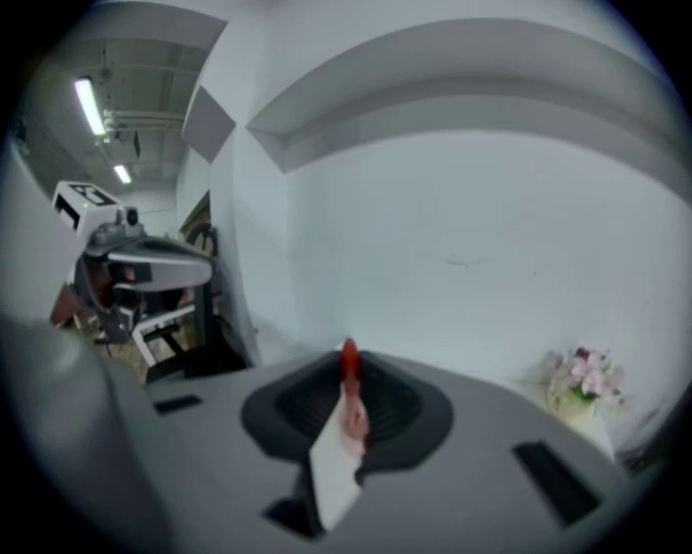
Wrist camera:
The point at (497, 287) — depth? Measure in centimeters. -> That's 27.0 centimeters.
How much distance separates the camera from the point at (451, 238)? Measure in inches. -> 12.1 inches or so.
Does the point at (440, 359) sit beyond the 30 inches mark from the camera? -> No
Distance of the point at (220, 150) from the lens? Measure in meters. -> I'd estimate 0.462 meters.
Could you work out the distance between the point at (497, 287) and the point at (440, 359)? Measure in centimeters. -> Estimated: 23.9 centimeters.
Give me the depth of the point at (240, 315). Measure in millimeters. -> That's 593 millimeters.
